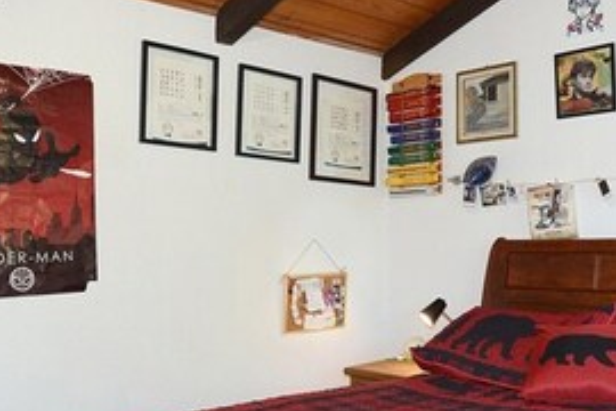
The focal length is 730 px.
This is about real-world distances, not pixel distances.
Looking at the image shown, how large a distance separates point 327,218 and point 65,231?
132 centimetres

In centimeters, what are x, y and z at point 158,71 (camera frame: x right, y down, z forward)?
(-62, -57, 335)

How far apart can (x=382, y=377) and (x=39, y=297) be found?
57.2 inches

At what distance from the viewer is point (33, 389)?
2988mm

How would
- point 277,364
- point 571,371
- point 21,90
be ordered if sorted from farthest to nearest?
1. point 277,364
2. point 21,90
3. point 571,371

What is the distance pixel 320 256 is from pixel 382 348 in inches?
27.1

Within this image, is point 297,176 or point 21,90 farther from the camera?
point 297,176

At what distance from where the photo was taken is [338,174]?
395cm

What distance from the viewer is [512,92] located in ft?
11.7

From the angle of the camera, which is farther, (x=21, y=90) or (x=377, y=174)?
(x=377, y=174)

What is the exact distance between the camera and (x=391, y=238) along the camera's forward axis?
4.16 m

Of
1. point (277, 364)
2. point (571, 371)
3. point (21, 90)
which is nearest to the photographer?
point (571, 371)

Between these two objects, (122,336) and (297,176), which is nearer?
(122,336)

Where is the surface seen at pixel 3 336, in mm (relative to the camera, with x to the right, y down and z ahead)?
(-1090, 489, 2930)

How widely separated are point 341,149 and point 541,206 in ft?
3.75

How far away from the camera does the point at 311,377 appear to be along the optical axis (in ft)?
12.4

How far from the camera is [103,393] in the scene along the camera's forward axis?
314cm

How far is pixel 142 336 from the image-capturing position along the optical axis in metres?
3.25

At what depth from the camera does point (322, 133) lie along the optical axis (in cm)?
389

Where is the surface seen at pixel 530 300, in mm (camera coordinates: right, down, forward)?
(1039, 443, 3253)

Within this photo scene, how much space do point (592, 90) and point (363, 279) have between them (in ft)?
5.26

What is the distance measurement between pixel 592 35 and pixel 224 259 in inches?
78.9

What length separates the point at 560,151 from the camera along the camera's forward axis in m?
3.35
